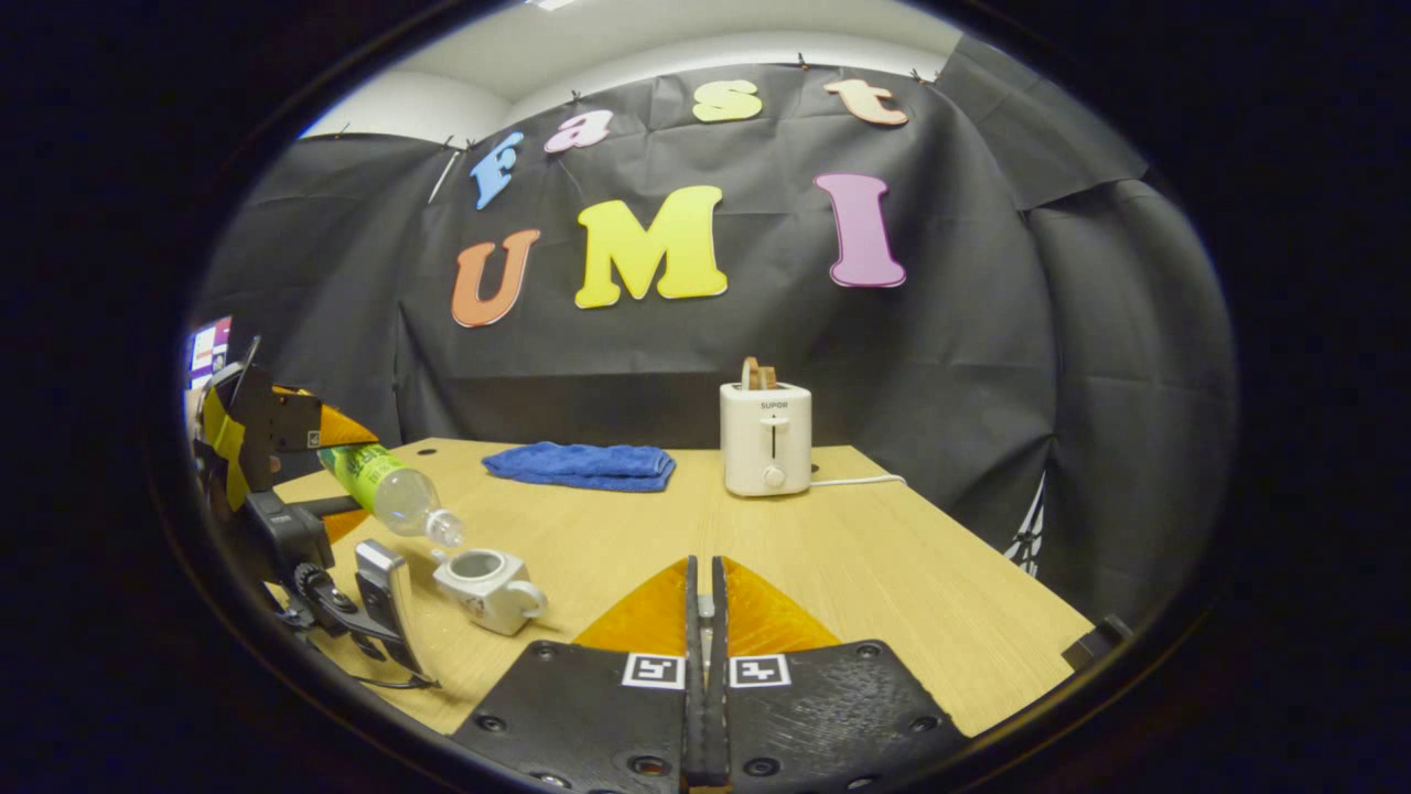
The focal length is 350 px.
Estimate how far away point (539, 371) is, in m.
0.77
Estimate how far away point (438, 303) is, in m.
0.80
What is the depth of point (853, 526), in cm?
36.9
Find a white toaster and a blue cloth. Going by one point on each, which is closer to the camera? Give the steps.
White toaster: at (766, 415), depth ≈ 46.7 cm
Blue cloth: at (620, 467), depth ≈ 55.6 cm
Depths: 46.7 < 55.6
Closer to the camera: white toaster
